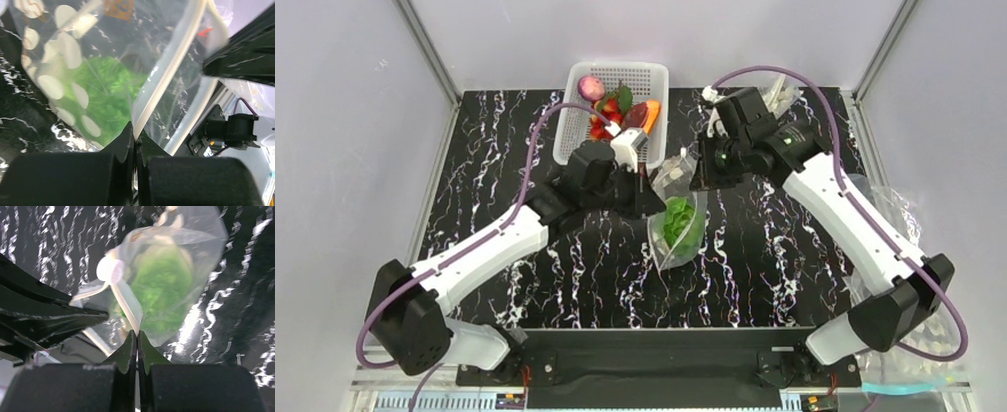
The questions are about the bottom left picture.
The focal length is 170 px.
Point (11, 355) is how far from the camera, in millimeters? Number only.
161
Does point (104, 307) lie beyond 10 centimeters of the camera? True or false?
true
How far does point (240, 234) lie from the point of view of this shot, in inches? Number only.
12.0
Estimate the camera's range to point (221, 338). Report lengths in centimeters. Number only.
36.1
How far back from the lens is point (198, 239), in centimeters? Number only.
31.8
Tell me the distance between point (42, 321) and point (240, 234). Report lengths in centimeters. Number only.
34.9
